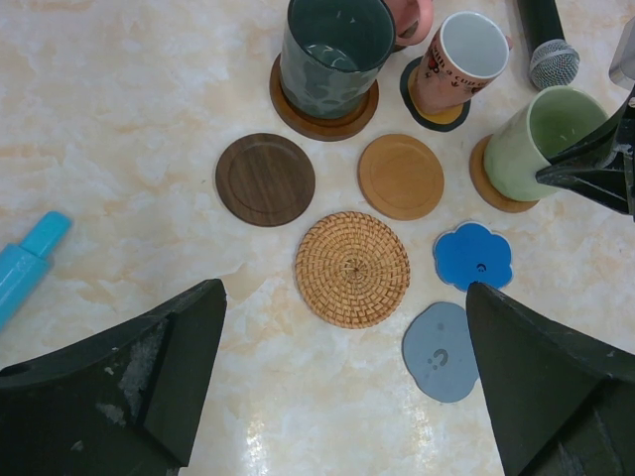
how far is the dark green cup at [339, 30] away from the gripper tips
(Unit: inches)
12.6
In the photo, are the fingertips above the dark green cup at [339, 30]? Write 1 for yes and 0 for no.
0
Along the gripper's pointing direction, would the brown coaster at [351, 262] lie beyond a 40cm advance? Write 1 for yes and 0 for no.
0
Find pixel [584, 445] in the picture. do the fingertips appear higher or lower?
higher
